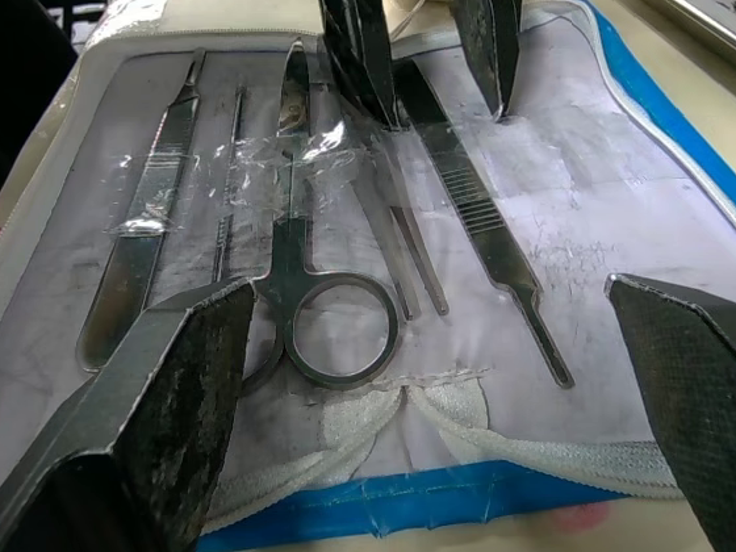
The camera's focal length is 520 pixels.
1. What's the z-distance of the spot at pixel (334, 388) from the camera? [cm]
9.8 cm.
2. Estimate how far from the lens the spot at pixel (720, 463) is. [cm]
6.6 cm.
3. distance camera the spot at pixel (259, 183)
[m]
0.137 m.
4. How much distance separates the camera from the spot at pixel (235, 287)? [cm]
9.3 cm.
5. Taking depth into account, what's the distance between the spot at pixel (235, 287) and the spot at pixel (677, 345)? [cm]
7.2 cm.
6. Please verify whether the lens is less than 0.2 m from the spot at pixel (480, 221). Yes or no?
Yes.
